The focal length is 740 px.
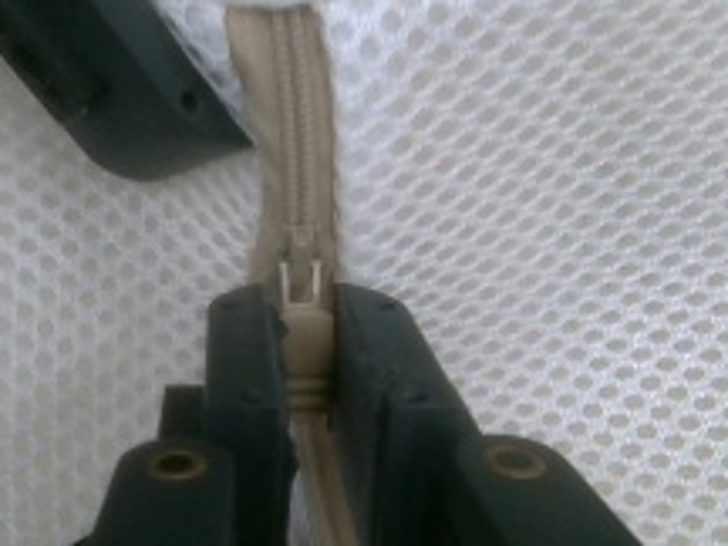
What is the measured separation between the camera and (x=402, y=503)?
6.8cm

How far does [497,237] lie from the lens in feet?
0.455

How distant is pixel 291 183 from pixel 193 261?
0.082 ft

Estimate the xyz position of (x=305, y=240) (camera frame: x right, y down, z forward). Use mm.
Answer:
(-8, -4, 101)

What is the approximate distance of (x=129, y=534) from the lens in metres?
0.051

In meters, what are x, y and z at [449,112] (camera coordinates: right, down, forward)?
(0.015, -0.029, 0.136)

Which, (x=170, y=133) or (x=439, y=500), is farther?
(x=170, y=133)

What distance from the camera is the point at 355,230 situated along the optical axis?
0.125m

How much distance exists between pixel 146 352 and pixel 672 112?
0.346 ft

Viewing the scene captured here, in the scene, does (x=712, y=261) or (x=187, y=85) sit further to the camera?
(x=712, y=261)

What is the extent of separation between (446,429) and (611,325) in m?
0.076

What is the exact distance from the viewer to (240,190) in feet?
0.391

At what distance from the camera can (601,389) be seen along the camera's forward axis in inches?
5.22

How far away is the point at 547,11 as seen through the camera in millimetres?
141

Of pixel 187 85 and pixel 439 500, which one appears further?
pixel 187 85

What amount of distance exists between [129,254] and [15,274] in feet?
0.070

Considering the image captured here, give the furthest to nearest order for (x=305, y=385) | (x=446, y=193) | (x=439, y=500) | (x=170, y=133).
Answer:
(x=446, y=193) → (x=170, y=133) → (x=305, y=385) → (x=439, y=500)

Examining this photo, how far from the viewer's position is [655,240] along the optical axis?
0.468 ft

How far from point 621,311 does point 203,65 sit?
8.3 cm

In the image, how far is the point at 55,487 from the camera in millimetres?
119

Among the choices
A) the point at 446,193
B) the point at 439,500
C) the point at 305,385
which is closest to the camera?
the point at 439,500

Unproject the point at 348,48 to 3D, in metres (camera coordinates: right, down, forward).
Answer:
(-0.003, -0.035, 0.118)

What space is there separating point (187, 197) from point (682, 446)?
92 millimetres
